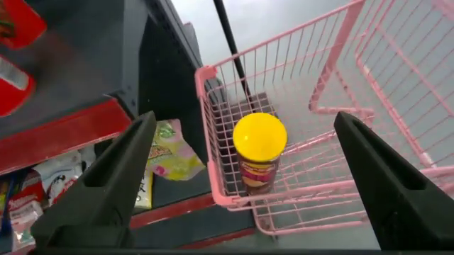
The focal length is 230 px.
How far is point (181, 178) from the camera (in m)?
0.625
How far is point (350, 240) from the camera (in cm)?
89.1
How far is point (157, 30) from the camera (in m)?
0.506
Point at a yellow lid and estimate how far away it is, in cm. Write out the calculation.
Location: (259, 130)
Edges: (233, 137), (286, 137)
Size in pixels = 286 - 233 = 53 px
Real size ≈ 6.9 cm
Depth = focal length · real size / size in pixels = 230 · 6.9 / 53 = 29.9 cm
